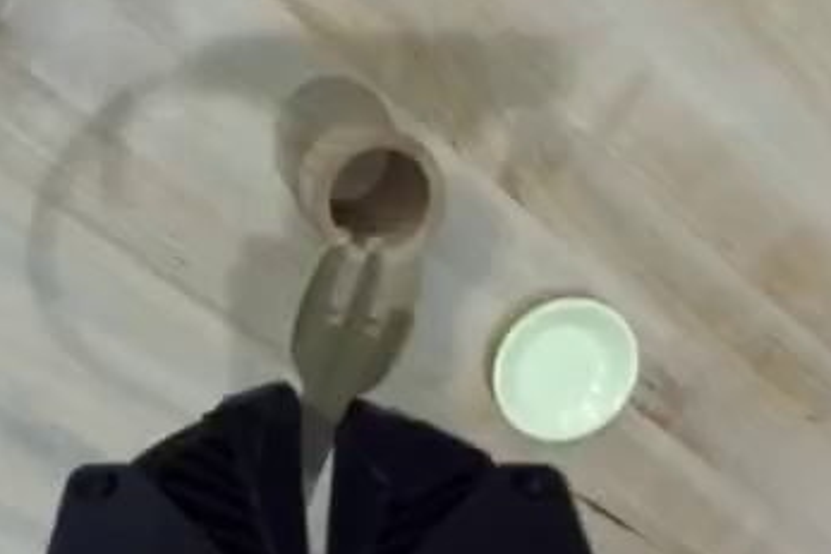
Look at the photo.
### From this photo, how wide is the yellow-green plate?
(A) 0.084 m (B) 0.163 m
A

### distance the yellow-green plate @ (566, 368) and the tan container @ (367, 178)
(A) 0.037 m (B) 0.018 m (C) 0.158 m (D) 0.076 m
C

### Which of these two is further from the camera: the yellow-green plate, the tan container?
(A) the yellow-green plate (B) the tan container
A

